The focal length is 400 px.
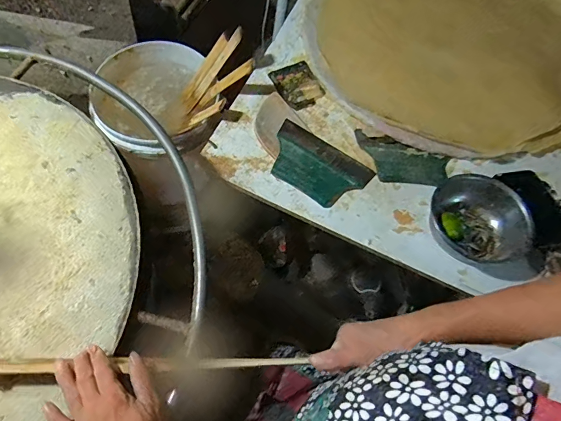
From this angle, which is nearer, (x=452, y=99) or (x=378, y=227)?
(x=378, y=227)

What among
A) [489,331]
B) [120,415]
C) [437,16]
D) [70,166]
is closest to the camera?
[120,415]

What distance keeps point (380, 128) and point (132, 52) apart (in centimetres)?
59.0

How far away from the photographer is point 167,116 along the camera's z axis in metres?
0.940

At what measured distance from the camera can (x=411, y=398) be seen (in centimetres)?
24.3

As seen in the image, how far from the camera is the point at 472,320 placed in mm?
431

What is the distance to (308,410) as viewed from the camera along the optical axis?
30.6 cm

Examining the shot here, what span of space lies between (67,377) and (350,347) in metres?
0.309

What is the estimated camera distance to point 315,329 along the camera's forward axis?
4.030ft

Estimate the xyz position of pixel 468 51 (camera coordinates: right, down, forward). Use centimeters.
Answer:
(42.2, -36.8, 101.6)

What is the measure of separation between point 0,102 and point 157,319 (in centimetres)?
43.4

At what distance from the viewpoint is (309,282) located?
4.762ft

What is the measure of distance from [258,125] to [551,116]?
0.608 meters

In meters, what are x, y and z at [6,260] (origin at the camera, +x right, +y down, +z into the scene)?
(-0.361, 0.065, 0.467)

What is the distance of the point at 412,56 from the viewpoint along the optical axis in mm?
908

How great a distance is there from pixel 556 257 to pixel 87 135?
0.816m

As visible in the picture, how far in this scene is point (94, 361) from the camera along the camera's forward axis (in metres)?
0.401

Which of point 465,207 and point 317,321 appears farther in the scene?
point 317,321

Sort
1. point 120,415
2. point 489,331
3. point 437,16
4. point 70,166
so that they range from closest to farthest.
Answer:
point 120,415 < point 489,331 < point 70,166 < point 437,16

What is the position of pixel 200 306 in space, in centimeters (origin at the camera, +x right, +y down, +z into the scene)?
(-11.0, 12.8, 51.7)

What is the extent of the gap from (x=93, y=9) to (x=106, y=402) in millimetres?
852

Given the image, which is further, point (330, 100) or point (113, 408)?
point (330, 100)

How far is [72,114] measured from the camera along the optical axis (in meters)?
0.576
